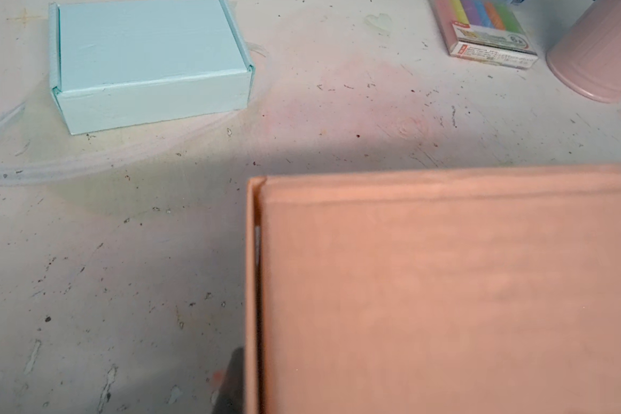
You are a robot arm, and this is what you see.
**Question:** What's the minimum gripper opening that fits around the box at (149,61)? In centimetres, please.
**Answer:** The estimated width of the box at (149,61) is 10.8 centimetres.

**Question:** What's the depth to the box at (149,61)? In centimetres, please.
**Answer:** Looking through the camera, the box at (149,61) is about 28.8 centimetres away.

